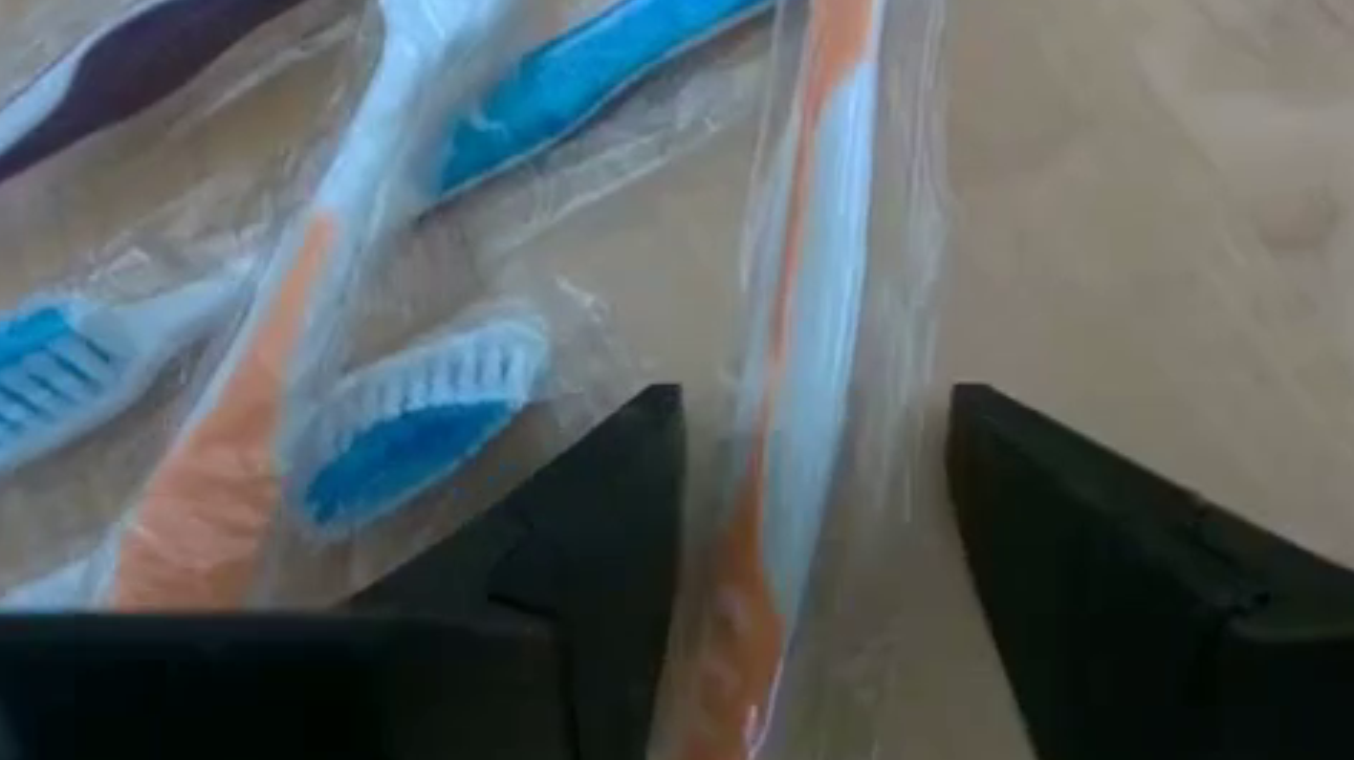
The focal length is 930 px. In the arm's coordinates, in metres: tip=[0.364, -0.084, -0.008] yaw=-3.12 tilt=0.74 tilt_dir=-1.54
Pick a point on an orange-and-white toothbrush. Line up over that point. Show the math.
Orange-and-white toothbrush: at (824, 173)
Going straight down, the gripper lands at: (811, 419)
Offset right in the image ≈ 0.002 m
Offset up in the image ≈ 0.025 m
Image right, in the arm's axes = (cos(yaw), sin(yaw)) = (cos(-3.12), sin(-3.12)) = (-1.000, -0.022)
Image up, in the arm's axes = (-sin(yaw), cos(yaw)) = (0.022, -1.000)
Move = offset right · image right + offset up · image up = 0.002 · (-1.000, -0.022) + 0.025 · (0.022, -1.000) = (-0.001, -0.025) m
Goal = tip + move = (0.364, -0.084) + (-0.001, -0.025) = (0.363, -0.109) m
Distance to move = √((-0.001)² + (-0.025)²) = 0.025 m
Lined up already (within 0.02 m)? 0.025 ≥ 0.02, so no
